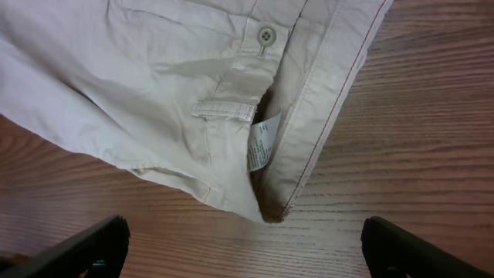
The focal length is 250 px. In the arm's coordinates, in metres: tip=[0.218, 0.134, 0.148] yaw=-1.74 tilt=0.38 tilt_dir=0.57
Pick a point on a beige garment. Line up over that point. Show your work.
Beige garment: pixel (137, 77)
Going straight down, the gripper lands at: (287, 150)
Error right in the picture ≈ -0.172 m
Error up in the picture ≈ 0.072 m
Picture right, in the arm's axes = (cos(yaw), sin(yaw)) = (cos(-1.74), sin(-1.74)) = (-0.168, -0.986)
Picture up, in the arm's axes = (-sin(yaw), cos(yaw)) = (0.986, -0.168)
Move = error right × picture right + error up × picture up = -0.172 × (-0.168, -0.986) + 0.072 × (0.986, -0.168) = (0.100, 0.157) m
Goal = tip + move = (0.218, 0.134) + (0.100, 0.157) = (0.318, 0.291) m
Distance to move = √(0.100² + 0.157²) = 0.186 m
Already lined up (within 0.02 m)? 0.186 ≥ 0.02, so no
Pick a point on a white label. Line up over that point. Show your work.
White label: pixel (263, 130)
Going straight down, the gripper lands at: (287, 150)
Error right in the picture ≈ -0.015 m
Error up in the picture ≈ 0.024 m
Picture right, in the arm's axes = (cos(yaw), sin(yaw)) = (cos(-1.74), sin(-1.74)) = (-0.168, -0.986)
Picture up, in the arm's axes = (-sin(yaw), cos(yaw)) = (0.986, -0.168)
Move = error right × picture right + error up × picture up = -0.015 × (-0.168, -0.986) + 0.024 × (0.986, -0.168) = (0.026, 0.011) m
Goal = tip + move = (0.218, 0.134) + (0.026, 0.011) = (0.244, 0.145) m
Distance to move = √(0.026² + 0.011²) = 0.028 m
Already lined up (within 0.02 m)? 0.028 ≥ 0.02, so no
